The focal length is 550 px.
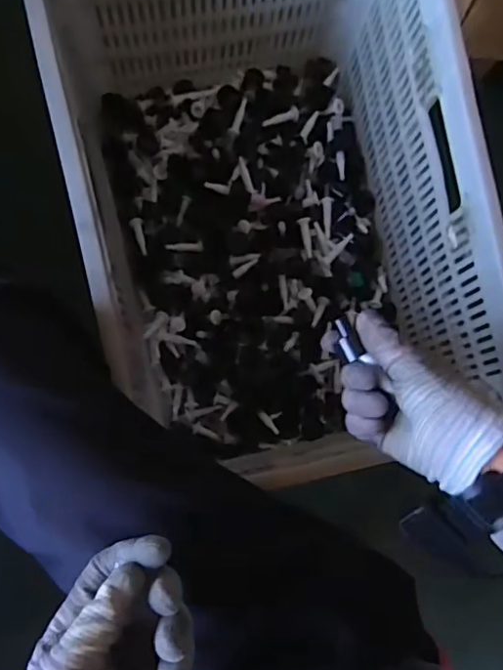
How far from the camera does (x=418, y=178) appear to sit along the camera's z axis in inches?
28.48

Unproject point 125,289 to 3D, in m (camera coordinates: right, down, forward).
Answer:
(-0.188, -0.059, 0.836)

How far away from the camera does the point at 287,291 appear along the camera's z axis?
0.862 meters

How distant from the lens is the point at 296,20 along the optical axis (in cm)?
86.4

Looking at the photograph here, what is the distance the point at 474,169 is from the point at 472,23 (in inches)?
10.44

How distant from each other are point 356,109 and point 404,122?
198 mm

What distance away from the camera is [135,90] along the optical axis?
2.958 ft

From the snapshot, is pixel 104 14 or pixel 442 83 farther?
pixel 104 14

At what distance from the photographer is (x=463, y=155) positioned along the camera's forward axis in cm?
62.0

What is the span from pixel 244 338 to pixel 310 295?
11.7cm

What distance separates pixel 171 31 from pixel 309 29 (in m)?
0.210

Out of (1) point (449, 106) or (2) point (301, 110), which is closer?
(1) point (449, 106)

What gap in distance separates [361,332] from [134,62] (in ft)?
2.049

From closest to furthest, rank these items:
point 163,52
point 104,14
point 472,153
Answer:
point 472,153
point 104,14
point 163,52

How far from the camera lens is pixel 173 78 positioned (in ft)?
2.947

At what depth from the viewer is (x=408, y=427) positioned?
1.305 ft

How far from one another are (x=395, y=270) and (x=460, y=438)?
50.0 cm

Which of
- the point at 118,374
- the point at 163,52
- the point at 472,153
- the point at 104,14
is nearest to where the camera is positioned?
the point at 118,374

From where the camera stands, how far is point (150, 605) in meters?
0.281

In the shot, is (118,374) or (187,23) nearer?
(118,374)

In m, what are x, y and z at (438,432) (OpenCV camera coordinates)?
(0.130, 0.071, 0.381)

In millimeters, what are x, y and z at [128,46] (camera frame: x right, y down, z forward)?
(-168, -378, 822)

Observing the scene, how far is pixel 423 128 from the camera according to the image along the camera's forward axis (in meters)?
0.695
